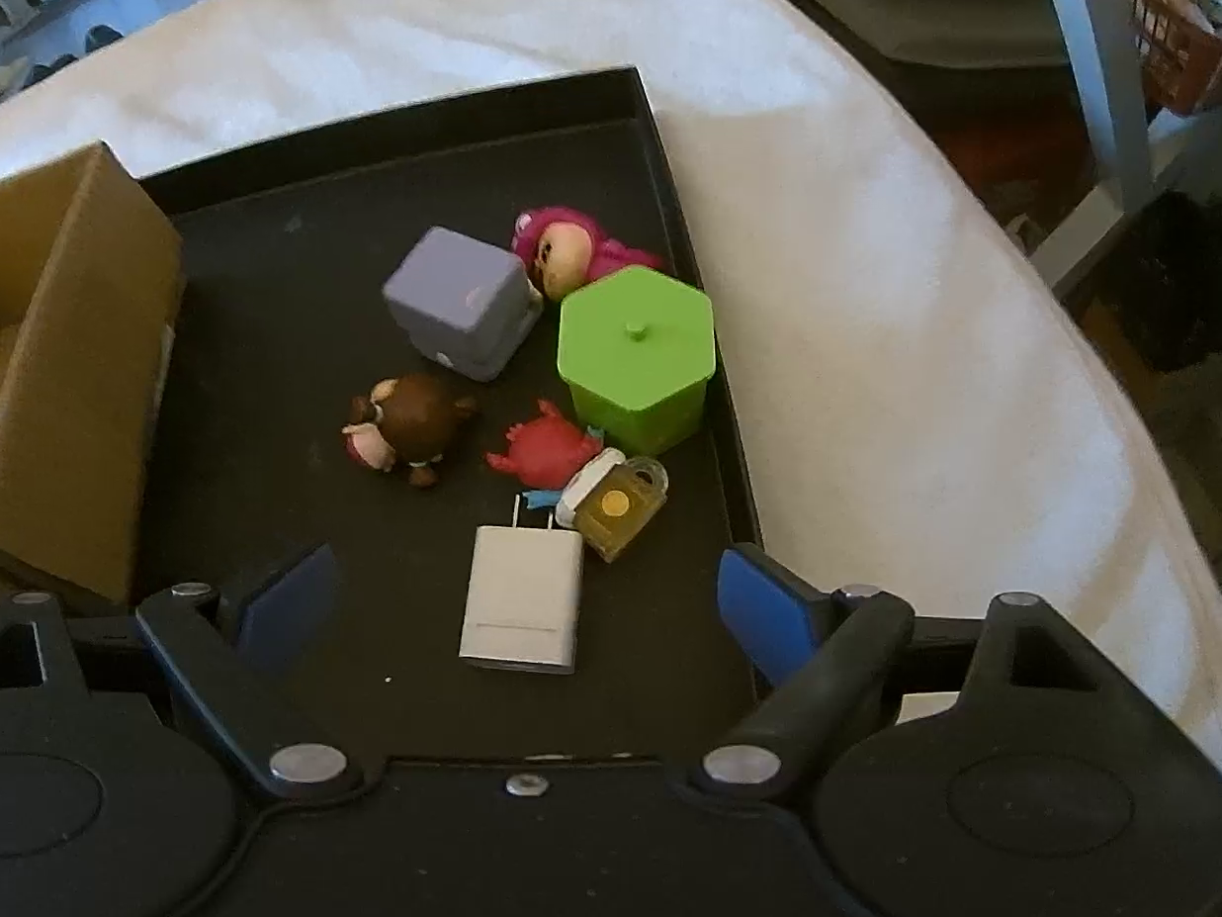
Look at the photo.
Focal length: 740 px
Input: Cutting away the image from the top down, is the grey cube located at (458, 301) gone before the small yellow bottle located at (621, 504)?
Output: yes
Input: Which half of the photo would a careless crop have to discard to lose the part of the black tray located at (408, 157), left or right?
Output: left
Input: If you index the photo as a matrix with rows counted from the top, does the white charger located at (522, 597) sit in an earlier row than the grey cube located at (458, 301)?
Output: no
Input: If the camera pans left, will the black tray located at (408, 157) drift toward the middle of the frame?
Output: yes
